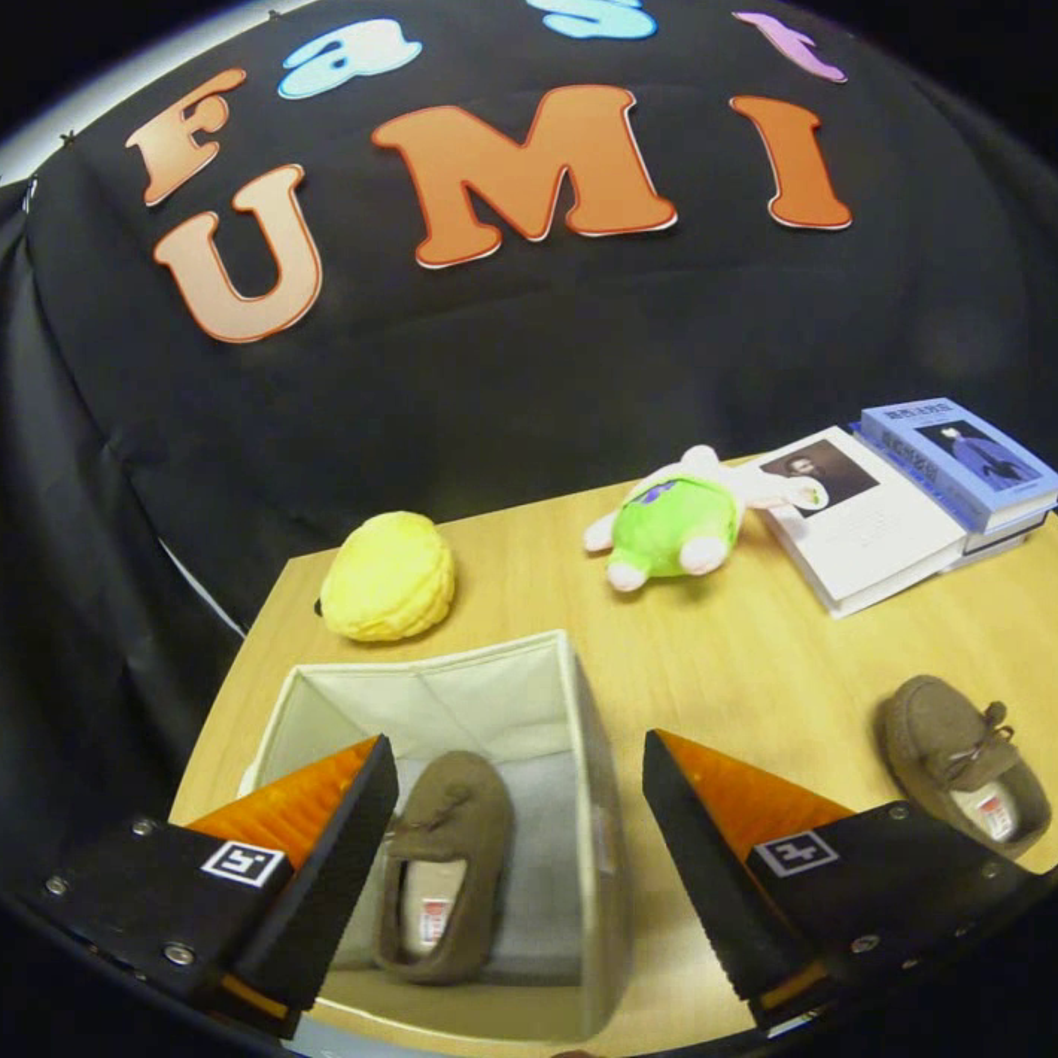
Is the breadth of the yellow plush ball smaller than 10in? Yes
what is distance of the open beige fabric storage box to the camera Roughly 11.4in
For my depth test, please say which of the yellow plush ball and the wooden table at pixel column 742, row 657 is the farther object. The yellow plush ball
how far is the wooden table from the yellow plush ball at pixel column 389, row 578 in real life Roughly 13.9in
